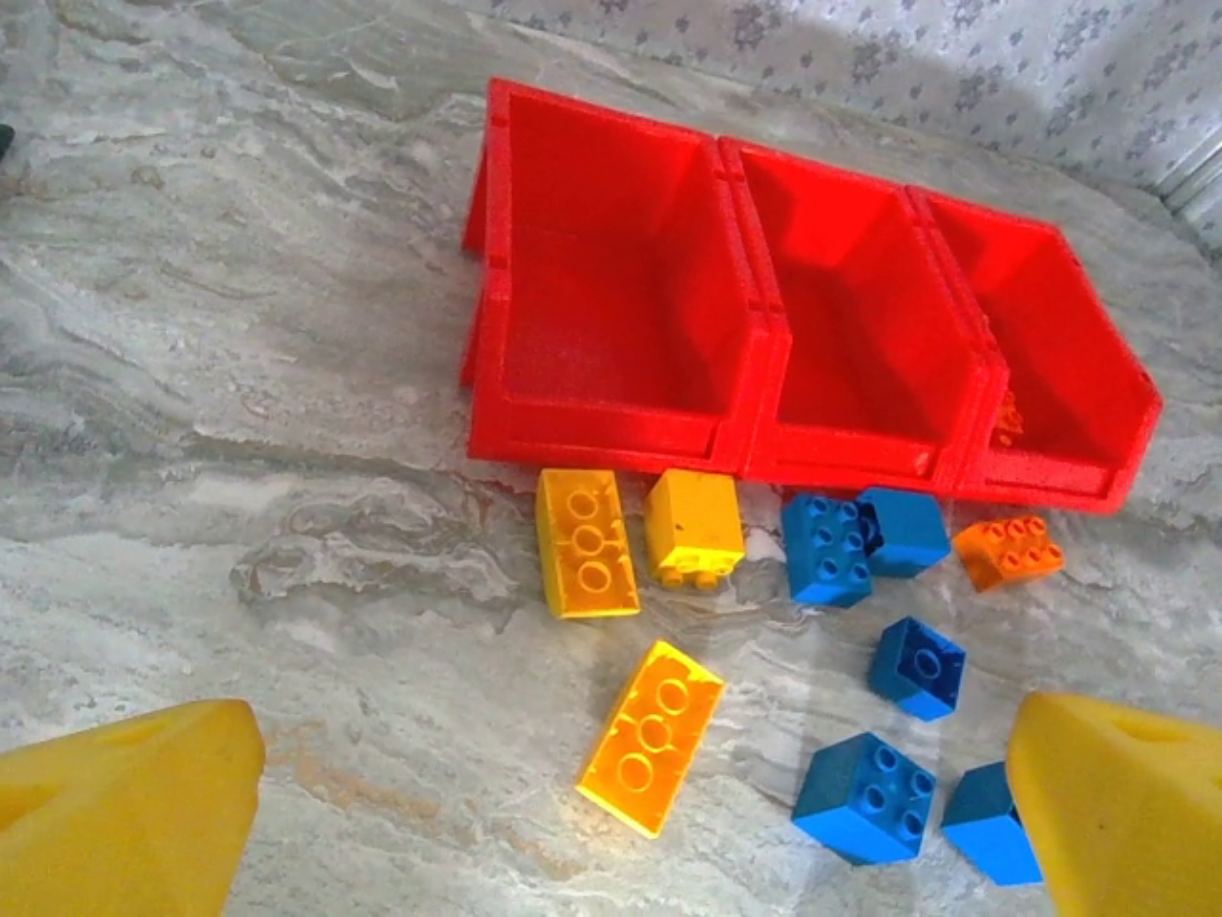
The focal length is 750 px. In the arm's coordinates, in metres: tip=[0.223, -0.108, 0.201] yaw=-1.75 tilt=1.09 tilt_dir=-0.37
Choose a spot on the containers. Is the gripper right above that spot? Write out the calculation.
Containers: pixel (631, 306)
Where the gripper would land: (430, 887)
Offset right in the image: about 0.065 m
Offset up in the image: about 0.280 m
Image right, in the arm's axes = (cos(yaw), sin(yaw)) = (cos(-1.75), sin(-1.75)) = (-0.178, -0.984)
Image up, in the arm's axes = (-sin(yaw), cos(yaw)) = (0.984, -0.178)
Move = offset right * image right + offset up * image up = 0.065 * (-0.178, -0.984) + 0.280 * (0.984, -0.178) = (0.264, -0.114) m
New position = tip + move = (0.223, -0.108) + (0.264, -0.114) = (0.487, -0.222) m
Length of the move = sqrt(0.264^2 + (-0.114)^2) = 0.288 m
Lined up (within 0.02 m)? 0.288 >= 0.02, so no
